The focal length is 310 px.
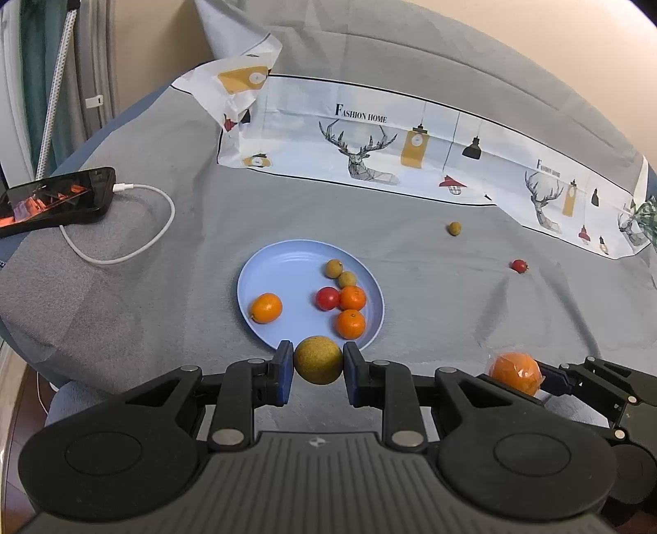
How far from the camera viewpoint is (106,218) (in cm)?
23.9

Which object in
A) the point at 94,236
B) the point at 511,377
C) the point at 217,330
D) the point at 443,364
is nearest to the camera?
the point at 511,377

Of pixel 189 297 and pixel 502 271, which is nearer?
pixel 189 297

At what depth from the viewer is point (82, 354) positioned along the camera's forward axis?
0.182 meters

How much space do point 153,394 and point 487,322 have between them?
0.488 meters

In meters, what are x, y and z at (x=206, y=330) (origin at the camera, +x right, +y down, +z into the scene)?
(-0.138, 0.067, 0.349)

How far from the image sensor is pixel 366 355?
37.4cm

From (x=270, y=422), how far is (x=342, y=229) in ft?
1.118

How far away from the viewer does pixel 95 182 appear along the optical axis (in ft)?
0.778

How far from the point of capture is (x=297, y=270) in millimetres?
433

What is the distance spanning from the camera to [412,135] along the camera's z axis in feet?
2.207

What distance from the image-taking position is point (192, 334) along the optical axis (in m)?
0.341

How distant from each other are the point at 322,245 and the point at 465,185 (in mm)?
494

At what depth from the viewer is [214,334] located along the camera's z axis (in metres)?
0.348

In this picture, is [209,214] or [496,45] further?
[496,45]

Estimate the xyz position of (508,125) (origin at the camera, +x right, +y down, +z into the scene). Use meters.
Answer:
(0.502, -0.397, 0.632)

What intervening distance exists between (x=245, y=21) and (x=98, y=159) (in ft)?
1.540

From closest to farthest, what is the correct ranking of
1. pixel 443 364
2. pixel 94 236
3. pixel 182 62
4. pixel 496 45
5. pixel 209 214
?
pixel 94 236 < pixel 443 364 < pixel 209 214 < pixel 496 45 < pixel 182 62

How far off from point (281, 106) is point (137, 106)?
0.331 m

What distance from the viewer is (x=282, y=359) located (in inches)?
4.51

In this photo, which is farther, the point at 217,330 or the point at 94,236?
the point at 217,330

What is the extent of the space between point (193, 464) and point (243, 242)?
42.7 centimetres

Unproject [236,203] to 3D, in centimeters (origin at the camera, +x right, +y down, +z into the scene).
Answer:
(-14.6, -12.4, 51.1)
